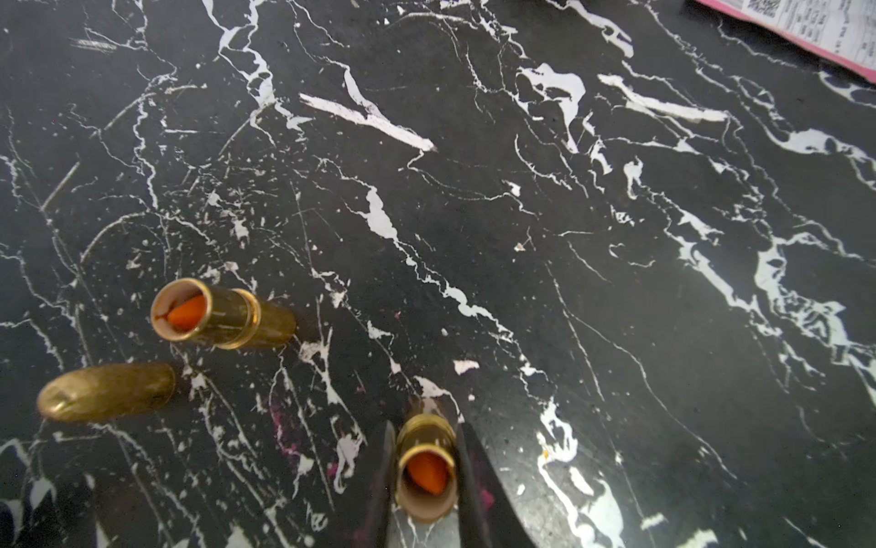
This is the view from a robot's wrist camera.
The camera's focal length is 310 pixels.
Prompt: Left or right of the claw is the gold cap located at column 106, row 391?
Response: For the gold cap located at column 106, row 391, it's left.

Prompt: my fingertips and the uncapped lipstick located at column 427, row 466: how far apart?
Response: 13 millimetres away.

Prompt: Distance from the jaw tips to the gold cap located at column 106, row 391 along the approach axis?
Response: About 15 millimetres, forward only.

